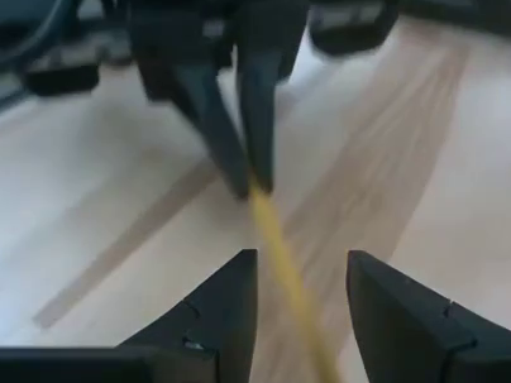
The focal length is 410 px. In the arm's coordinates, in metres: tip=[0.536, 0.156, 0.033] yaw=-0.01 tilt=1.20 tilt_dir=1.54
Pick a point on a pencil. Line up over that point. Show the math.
Pencil: at (289, 274)
Spot straight below the gripper: (287, 348)
Error right in the image ≈ 0.002 m
Error up in the image ≈ 0.031 m
Image right, in the arm's axes = (cos(yaw), sin(yaw)) = (cos(-0.01), sin(-0.01)) = (1.000, -0.010)
Image up, in the arm's axes = (-sin(yaw), cos(yaw)) = (0.010, 1.000)
Move = error right × image right + error up × image up = 0.002 × (1.000, -0.010) + 0.031 × (0.010, 1.000) = (0.002, 0.031) m
New position = tip + move = (0.536, 0.156) + (0.002, 0.031) = (0.538, 0.187) m
Distance to move = √(0.002² + 0.031²) = 0.031 m
Lined up before moving (within 0.02 m)? 0.031 ≥ 0.02, so no
